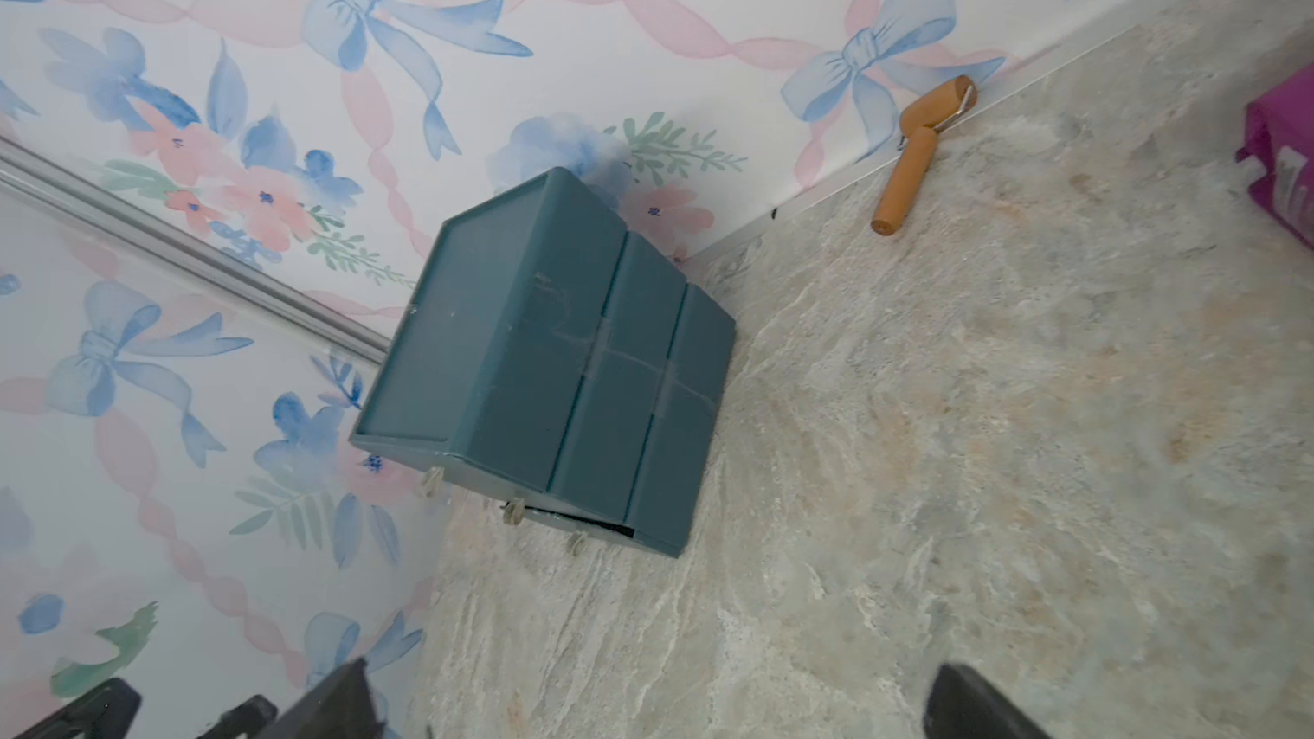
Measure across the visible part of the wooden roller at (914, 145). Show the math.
Actual size ≈ 12.4 cm
Opposite edges: (875, 213), (956, 77)
Apparent size = √((956 − 875)² + (213 − 77)²) = 158 px
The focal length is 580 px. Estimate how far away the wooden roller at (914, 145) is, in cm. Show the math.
Depth = focal length × actual size / apparent size = 580 × 12.4 / 158 = 45.5 cm
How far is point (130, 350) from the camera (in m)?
0.631
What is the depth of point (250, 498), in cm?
66.3
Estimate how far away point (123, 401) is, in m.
0.611
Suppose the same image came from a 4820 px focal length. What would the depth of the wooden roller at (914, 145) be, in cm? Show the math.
Depth = focal length × actual size / apparent size = 4820 × 12.4 / 158 = 378.3 cm
